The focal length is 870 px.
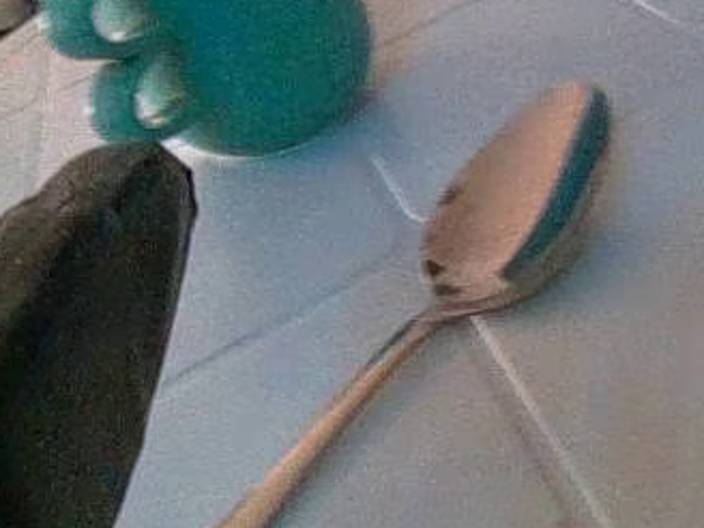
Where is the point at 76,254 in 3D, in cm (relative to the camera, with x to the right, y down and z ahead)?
(-2.3, -0.1, 7.5)

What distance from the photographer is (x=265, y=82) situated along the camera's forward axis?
246 millimetres

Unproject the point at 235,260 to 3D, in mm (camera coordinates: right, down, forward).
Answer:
(-32, -1, 240)

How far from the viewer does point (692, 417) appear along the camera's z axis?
15.9 cm

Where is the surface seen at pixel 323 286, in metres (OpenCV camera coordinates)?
(-0.008, 0.005, 0.221)

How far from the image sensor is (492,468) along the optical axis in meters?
0.165

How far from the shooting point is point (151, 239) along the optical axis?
0.088m

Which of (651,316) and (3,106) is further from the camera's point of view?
(3,106)

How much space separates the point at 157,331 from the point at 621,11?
0.238 meters

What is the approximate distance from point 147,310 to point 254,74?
0.543 feet

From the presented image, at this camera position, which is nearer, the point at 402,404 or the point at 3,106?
the point at 402,404

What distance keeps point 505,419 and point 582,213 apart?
5.2cm

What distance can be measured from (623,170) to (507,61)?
0.251 feet

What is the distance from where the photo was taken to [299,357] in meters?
0.204

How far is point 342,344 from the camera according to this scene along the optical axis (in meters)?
0.202

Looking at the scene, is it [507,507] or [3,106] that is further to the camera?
[3,106]

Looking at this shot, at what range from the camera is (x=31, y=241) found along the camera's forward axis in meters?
0.076

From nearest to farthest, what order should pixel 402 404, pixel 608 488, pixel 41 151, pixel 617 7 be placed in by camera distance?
pixel 608 488
pixel 402 404
pixel 617 7
pixel 41 151

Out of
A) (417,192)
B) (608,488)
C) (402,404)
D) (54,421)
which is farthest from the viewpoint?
(417,192)

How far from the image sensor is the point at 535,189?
193 millimetres

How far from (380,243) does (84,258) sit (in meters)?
0.154

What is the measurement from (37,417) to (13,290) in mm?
10

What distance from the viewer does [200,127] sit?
258 millimetres
